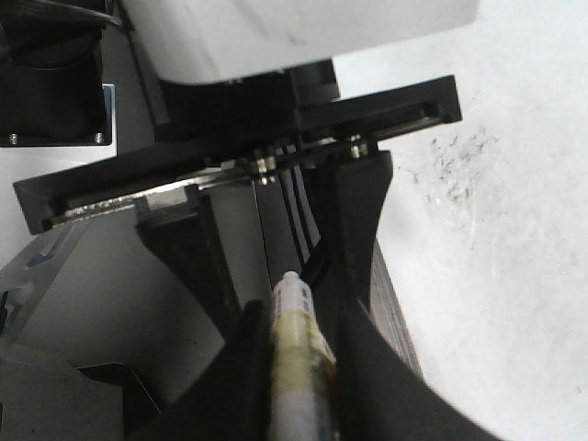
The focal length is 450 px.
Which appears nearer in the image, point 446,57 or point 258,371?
point 258,371

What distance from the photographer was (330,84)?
155mm

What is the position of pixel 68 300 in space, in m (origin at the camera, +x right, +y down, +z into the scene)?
(-0.571, 0.224, 1.129)

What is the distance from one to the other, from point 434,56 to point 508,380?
22.1 centimetres

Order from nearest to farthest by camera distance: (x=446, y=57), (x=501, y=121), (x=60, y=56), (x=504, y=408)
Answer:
(x=504, y=408) → (x=501, y=121) → (x=446, y=57) → (x=60, y=56)

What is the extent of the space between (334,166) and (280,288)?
4.6 centimetres

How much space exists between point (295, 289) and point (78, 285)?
46.00 inches

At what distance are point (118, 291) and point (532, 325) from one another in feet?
3.610

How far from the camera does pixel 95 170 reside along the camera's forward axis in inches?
5.63

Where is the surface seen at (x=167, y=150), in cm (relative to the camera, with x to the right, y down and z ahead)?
(-4.1, -1.9, 14.3)

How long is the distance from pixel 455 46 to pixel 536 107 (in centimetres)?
8.0

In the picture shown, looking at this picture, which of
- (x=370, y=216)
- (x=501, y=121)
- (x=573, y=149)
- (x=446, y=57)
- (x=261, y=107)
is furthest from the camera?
(x=446, y=57)

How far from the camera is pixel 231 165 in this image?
15.6 cm

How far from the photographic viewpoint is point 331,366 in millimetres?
90

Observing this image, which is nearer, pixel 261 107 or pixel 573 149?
pixel 261 107

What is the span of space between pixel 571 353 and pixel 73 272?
1.192 meters

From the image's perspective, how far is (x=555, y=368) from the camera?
0.718ft

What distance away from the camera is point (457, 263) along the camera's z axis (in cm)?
26.4

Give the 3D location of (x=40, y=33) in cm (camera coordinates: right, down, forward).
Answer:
(-18.6, -12.8, 32.7)

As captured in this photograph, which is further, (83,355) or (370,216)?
(83,355)

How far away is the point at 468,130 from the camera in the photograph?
0.292m

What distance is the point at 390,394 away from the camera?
7.1cm

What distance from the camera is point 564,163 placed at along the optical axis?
0.820ft
